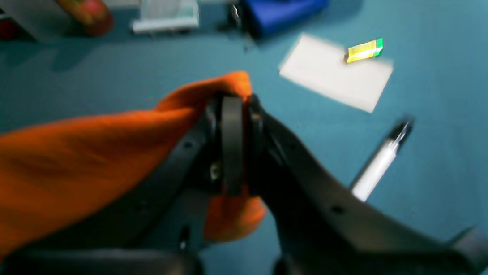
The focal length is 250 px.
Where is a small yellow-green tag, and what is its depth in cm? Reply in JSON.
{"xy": [364, 50], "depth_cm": 34.9}
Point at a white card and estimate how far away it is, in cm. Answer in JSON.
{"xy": [333, 72], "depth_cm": 34.7}
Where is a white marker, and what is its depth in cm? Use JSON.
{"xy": [376, 161], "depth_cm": 28.2}
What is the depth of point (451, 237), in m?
0.252
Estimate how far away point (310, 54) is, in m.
0.365
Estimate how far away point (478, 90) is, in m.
0.305
